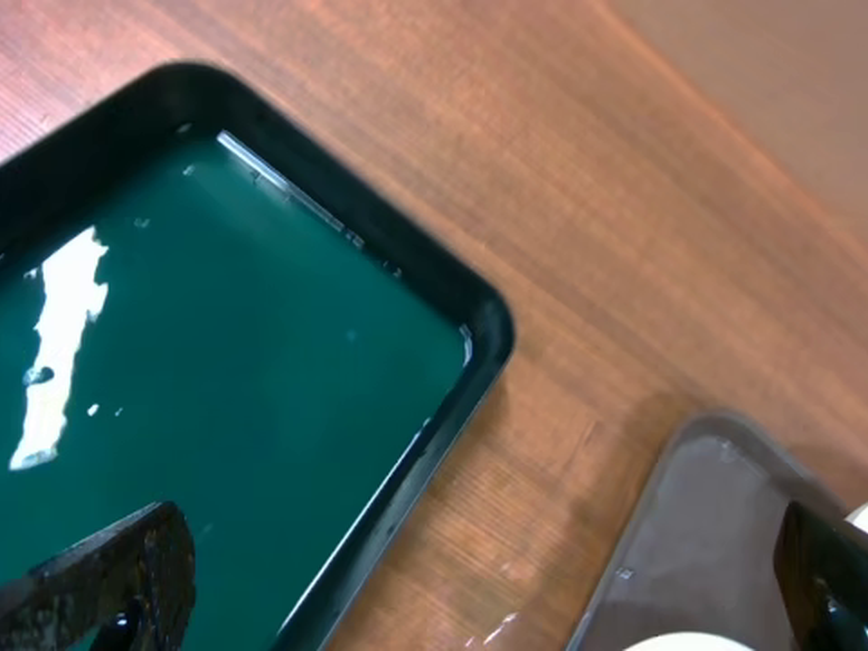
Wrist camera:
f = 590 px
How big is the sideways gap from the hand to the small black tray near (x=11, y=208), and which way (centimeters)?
Around 17.0 centimeters to the left.

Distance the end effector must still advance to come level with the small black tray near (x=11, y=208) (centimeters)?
13.5 centimeters.

